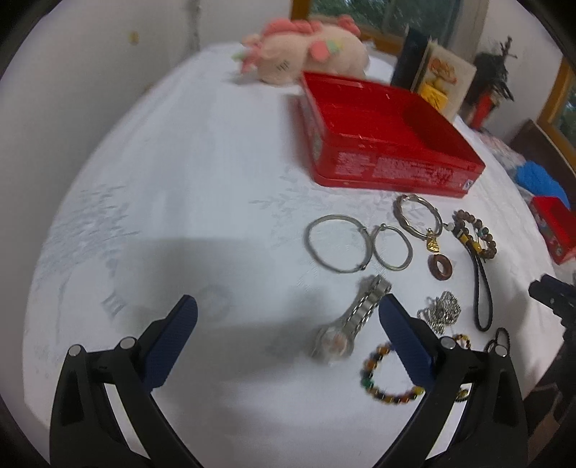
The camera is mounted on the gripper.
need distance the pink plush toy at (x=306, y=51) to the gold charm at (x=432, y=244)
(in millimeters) 417 mm
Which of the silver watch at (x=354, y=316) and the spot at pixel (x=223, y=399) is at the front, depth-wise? Pretty sure it's the spot at pixel (x=223, y=399).
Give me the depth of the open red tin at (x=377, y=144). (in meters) Depth: 0.194 m.
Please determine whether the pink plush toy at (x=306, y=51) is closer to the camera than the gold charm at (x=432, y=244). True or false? false
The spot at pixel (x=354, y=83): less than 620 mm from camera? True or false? true
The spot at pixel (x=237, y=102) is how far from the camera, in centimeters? Around 34.3 cm.
